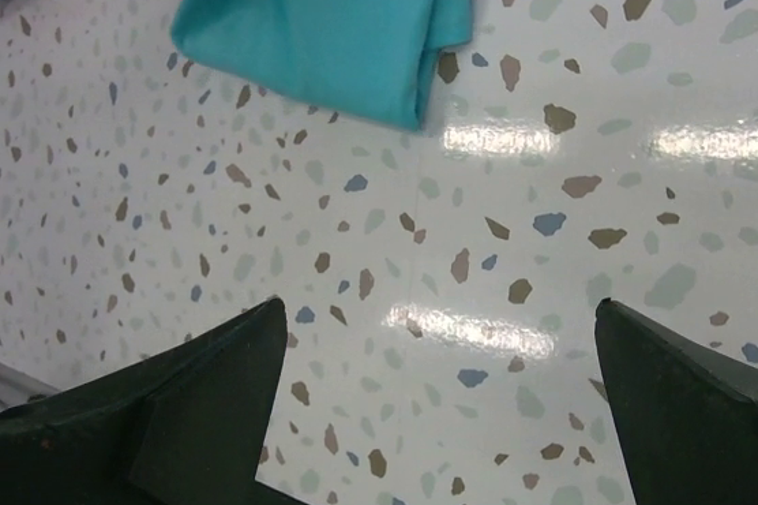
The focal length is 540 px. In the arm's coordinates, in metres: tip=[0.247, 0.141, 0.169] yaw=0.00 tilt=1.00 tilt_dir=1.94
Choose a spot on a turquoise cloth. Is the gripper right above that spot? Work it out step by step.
Turquoise cloth: pixel (334, 12)
Where the gripper would land: (589, 289)
Gap right in the image: about -0.147 m
Gap up in the image: about 0.170 m
Image right, in the arm's axes = (cos(yaw), sin(yaw)) = (cos(0.00), sin(0.00)) = (1.000, 0.000)
Image up, in the arm's axes = (-sin(yaw), cos(yaw)) = (0.000, 1.000)
Move = gap right * image right + gap up * image up = -0.147 * (1.000, 0.000) + 0.170 * (0.000, 1.000) = (-0.147, 0.170) m
Target = tip + move = (0.247, 0.141) + (-0.147, 0.170) = (0.100, 0.311) m
Distance to move = sqrt((-0.147)^2 + 0.170^2) = 0.225 m
Lined up (within 0.02 m)? 0.225 >= 0.02, so no
